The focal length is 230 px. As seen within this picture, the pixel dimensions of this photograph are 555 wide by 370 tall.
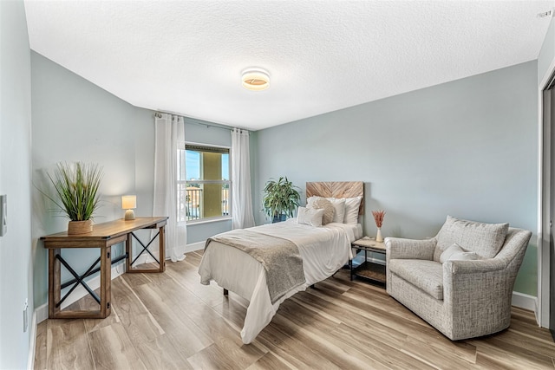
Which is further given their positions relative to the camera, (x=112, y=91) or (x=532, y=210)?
(x=112, y=91)

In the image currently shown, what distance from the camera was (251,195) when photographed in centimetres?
541

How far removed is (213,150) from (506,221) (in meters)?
4.62

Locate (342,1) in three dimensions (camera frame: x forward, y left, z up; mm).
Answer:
(1550, -441, 1238)

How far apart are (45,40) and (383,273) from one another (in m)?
4.29

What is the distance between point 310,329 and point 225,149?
12.7 ft

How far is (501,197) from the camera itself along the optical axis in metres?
2.50

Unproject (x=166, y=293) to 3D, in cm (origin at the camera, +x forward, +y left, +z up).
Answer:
(272, 132, -128)

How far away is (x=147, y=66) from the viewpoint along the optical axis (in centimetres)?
238

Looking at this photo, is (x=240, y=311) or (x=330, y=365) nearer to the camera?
(x=330, y=365)

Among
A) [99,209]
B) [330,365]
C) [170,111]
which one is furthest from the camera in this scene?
[170,111]

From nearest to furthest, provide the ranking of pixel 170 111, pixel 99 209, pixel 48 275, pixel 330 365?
pixel 330 365 < pixel 48 275 < pixel 99 209 < pixel 170 111

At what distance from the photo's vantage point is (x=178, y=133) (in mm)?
4090

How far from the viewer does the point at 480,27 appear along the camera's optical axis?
1823mm

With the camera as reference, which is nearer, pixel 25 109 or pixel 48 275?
pixel 25 109

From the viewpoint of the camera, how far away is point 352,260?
3.33m

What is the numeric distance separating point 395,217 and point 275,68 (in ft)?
8.34

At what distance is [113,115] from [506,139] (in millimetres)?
4812

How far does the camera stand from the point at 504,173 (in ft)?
8.14

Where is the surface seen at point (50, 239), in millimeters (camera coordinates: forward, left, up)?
(2160, 2128, -513)

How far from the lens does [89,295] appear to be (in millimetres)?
2689

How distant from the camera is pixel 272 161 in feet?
16.7

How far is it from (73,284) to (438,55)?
451 centimetres
